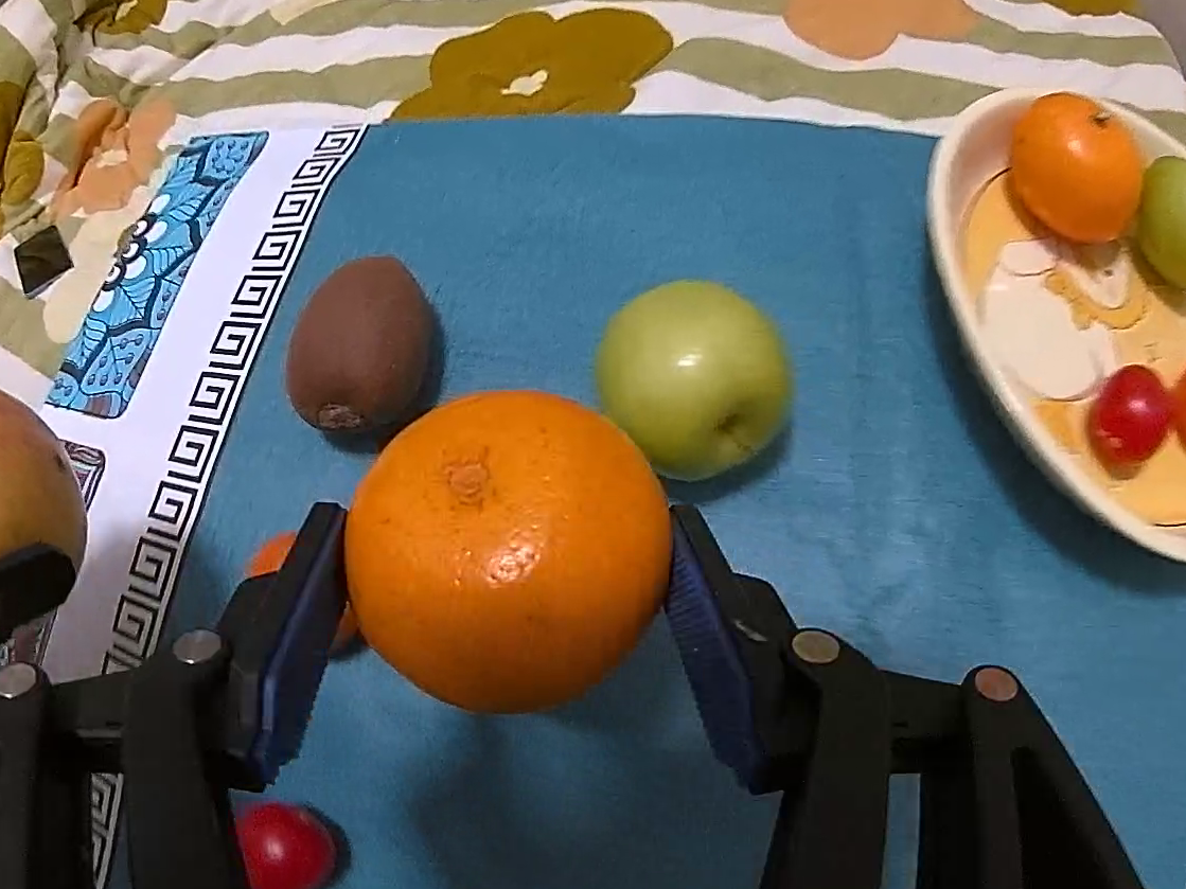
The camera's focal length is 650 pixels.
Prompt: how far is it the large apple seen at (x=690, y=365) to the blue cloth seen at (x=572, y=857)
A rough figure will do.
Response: 14 cm

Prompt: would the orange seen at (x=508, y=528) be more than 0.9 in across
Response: yes

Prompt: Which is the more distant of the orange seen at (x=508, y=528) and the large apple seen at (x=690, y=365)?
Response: the large apple

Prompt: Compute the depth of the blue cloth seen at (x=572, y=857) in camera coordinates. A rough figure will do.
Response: 14 cm

